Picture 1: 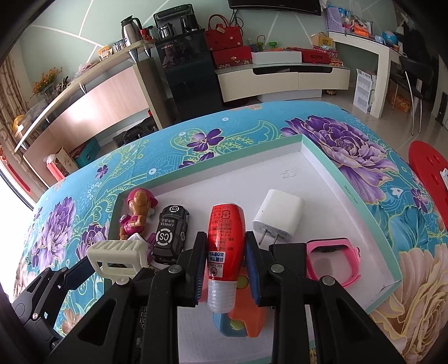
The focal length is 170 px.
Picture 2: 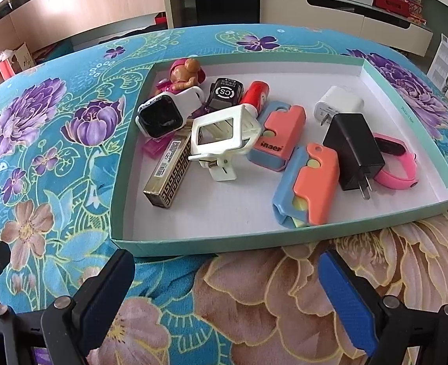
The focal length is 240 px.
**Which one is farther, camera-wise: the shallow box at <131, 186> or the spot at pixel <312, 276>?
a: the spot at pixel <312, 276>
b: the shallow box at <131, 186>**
b: the shallow box at <131, 186>

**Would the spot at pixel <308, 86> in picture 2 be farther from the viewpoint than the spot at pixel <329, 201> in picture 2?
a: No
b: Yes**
b: Yes

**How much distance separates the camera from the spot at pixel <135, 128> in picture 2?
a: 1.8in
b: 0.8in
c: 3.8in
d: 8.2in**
d: 8.2in

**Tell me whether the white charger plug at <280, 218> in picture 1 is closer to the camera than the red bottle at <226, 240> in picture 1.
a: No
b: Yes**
a: No

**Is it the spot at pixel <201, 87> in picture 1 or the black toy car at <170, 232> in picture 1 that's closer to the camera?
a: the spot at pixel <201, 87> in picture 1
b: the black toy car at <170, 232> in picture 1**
b: the black toy car at <170, 232> in picture 1

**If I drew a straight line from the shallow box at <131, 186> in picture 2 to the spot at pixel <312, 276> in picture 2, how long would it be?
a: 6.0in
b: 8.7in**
a: 6.0in

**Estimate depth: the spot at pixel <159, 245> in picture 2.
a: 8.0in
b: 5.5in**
b: 5.5in

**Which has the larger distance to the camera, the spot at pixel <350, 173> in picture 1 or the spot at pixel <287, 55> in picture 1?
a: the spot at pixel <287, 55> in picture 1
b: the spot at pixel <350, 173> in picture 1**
a: the spot at pixel <287, 55> in picture 1

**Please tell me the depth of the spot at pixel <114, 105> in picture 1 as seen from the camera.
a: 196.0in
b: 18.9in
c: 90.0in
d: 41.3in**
d: 41.3in

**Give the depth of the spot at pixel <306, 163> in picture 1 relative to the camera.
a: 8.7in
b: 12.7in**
a: 8.7in

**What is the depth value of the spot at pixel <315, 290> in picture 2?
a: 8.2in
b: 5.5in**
b: 5.5in

